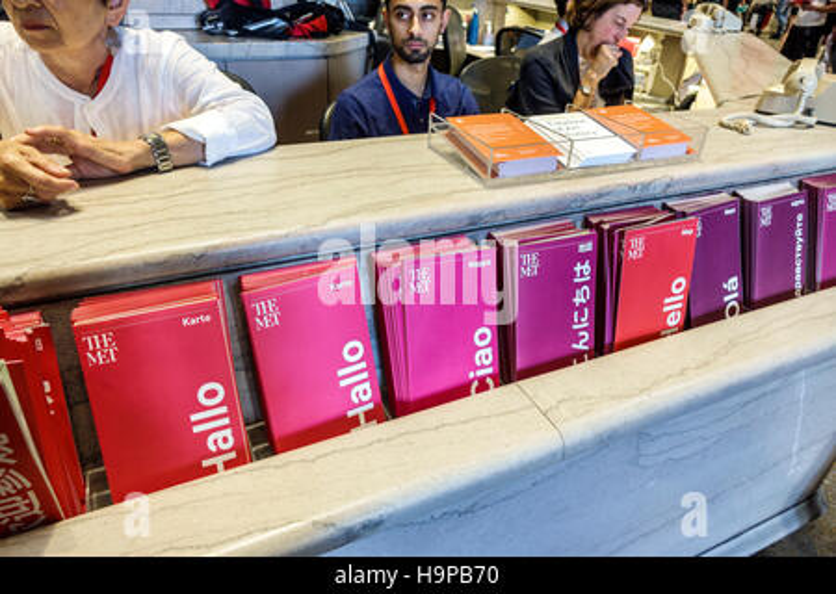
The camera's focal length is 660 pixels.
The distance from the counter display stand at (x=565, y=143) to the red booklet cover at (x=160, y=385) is 52.8 cm.
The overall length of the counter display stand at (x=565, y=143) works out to 32.6 cm.
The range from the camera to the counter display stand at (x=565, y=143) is 79.7 cm.
